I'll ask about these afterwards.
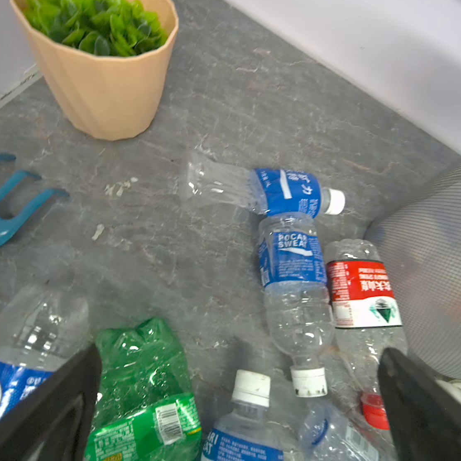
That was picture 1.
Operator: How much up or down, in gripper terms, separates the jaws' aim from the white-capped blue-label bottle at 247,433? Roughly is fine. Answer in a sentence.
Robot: The up/down offset of the white-capped blue-label bottle at 247,433 from the tool axis, in the end effector's frame, is 16 cm down.
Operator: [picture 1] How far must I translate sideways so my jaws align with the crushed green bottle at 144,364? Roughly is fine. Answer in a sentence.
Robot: Centering the tool tip on the crushed green bottle at 144,364 calls for a sideways translation of 7 cm left.
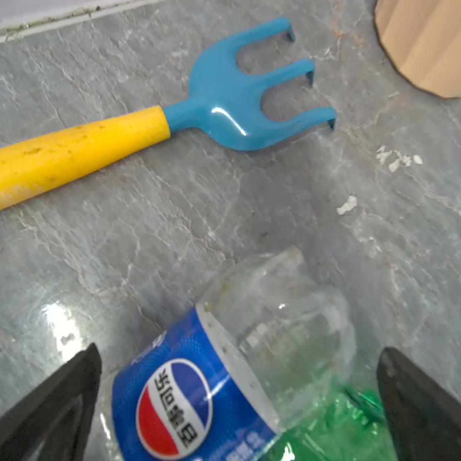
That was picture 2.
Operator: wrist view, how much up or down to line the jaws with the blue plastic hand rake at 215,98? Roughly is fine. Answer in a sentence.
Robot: On the wrist cam picture, the blue plastic hand rake at 215,98 is away from where the fingers aim, vertically, by 7 cm up.
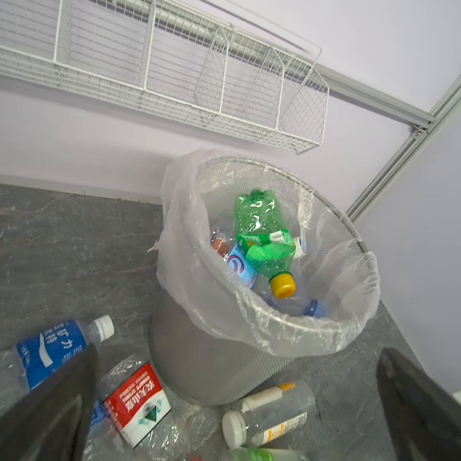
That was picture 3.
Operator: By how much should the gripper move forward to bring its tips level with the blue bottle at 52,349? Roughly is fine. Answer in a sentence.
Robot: Ignoring sideways offset, the blue bottle at 52,349 is ahead of the fingertips along the tool axis by 18 cm.
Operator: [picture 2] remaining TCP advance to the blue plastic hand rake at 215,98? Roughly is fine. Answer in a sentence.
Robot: The along-axis distance from the fingertips to the blue plastic hand rake at 215,98 works out to 10 cm.
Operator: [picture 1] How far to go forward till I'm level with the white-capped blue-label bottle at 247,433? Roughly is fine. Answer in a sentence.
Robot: For the fingertips to be even with the white-capped blue-label bottle at 247,433, the arm must advance 6 cm.
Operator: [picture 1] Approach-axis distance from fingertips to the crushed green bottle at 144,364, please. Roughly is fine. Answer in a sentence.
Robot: Looking down the gripper's axis, the fingertips are behind the crushed green bottle at 144,364 by 9 cm.
